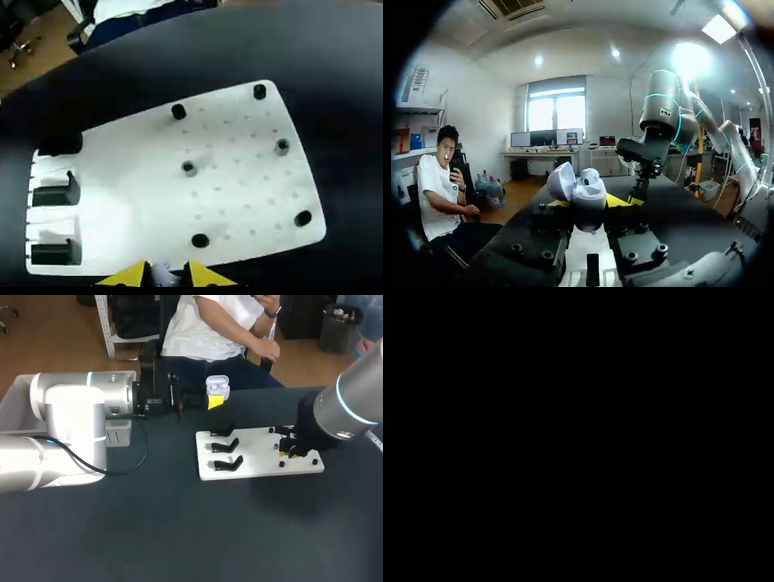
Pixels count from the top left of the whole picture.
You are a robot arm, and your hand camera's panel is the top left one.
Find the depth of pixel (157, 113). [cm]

23.7 cm

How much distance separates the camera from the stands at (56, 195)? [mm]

193 mm

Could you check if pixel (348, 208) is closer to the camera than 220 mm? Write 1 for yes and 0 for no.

1

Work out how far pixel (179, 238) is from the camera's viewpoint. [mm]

176 mm

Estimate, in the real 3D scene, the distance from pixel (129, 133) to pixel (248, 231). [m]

0.147 m

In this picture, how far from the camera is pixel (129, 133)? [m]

0.234 m

